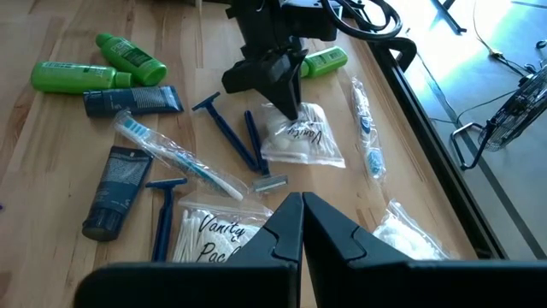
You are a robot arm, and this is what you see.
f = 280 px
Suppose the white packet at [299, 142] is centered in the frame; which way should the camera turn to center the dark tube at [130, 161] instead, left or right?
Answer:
Left.
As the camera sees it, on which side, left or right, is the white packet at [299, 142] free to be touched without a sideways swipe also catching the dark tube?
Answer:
Right.
